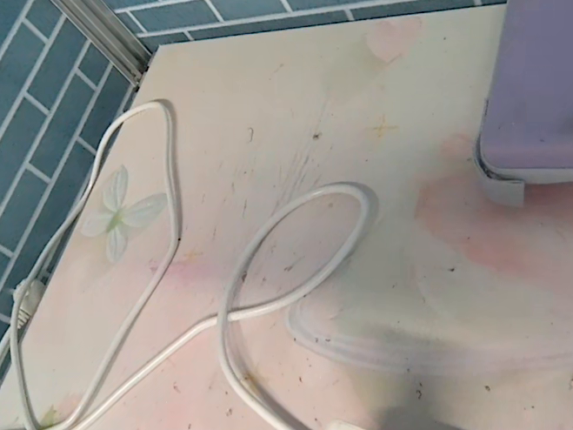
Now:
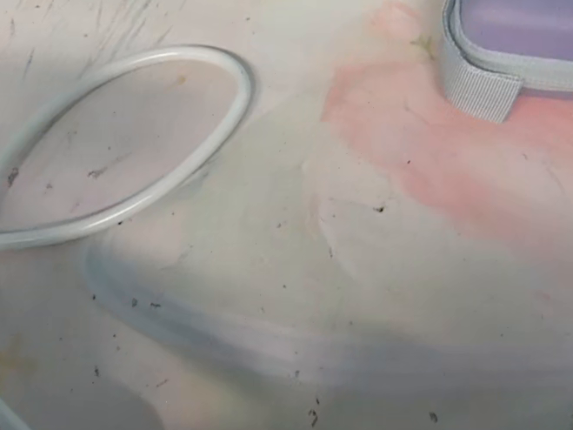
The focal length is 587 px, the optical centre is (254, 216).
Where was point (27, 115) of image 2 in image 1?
[247, 239]
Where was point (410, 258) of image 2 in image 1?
[472, 297]
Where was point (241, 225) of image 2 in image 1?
[371, 289]
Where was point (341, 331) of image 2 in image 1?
[432, 344]
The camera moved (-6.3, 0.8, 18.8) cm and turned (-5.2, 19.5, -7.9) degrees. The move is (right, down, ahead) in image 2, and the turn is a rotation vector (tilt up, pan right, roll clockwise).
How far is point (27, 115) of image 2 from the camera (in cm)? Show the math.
Match in image 1: (247, 239)
Lens distortion: small, but non-square pixels can throw off triangulation
Depth by eye ≈ 29.5 cm
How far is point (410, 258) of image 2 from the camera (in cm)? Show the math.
Match in image 1: (472, 297)
Lens distortion: small, but non-square pixels can throw off triangulation
Depth by eye ≈ 23.5 cm
